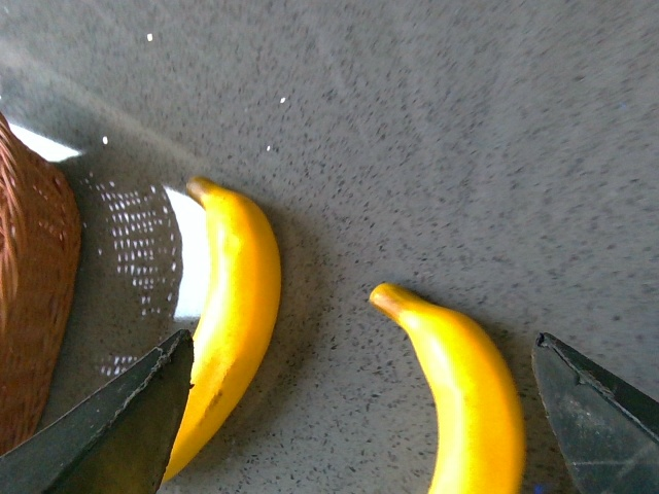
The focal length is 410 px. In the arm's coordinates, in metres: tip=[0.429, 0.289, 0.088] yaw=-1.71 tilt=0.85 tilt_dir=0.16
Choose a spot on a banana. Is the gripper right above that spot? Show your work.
Banana: pixel (481, 452)
Where the gripper would land: (413, 357)
Error right in the picture ≈ 0.029 m
Error up in the picture ≈ -0.038 m
Picture right, in the arm's axes = (cos(yaw), sin(yaw)) = (cos(-1.71), sin(-1.71)) = (-0.139, -0.990)
Picture up, in the arm's axes = (-sin(yaw), cos(yaw)) = (0.990, -0.139)
Move = error right × picture right + error up × picture up = 0.029 × (-0.139, -0.990) + (-0.038) × (0.990, -0.139) = (-0.042, -0.023) m
New position = tip + move = (0.429, 0.289) + (-0.042, -0.023) = (0.387, 0.266) m
Distance to move = √((-0.042)² + (-0.023)²) = 0.048 m
Lined up (within 0.02 m)? 0.048 ≥ 0.02, so no
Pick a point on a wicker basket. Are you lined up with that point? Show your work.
Wicker basket: pixel (39, 218)
Where the gripper would land: (413, 357)
Error right in the picture ≈ -0.220 m
Error up in the picture ≈ 0.079 m
Picture right, in the arm's axes = (cos(yaw), sin(yaw)) = (cos(-1.71), sin(-1.71)) = (-0.139, -0.990)
Picture up, in the arm's axes = (-sin(yaw), cos(yaw)) = (0.990, -0.139)
Move = error right × picture right + error up × picture up = -0.220 × (-0.139, -0.990) + 0.079 × (0.990, -0.139) = (0.109, 0.207) m
New position = tip + move = (0.429, 0.289) + (0.109, 0.207) = (0.538, 0.496) m
Distance to move = √(0.109² + 0.207²) = 0.234 m
Lined up (within 0.02 m)? 0.234 ≥ 0.02, so no
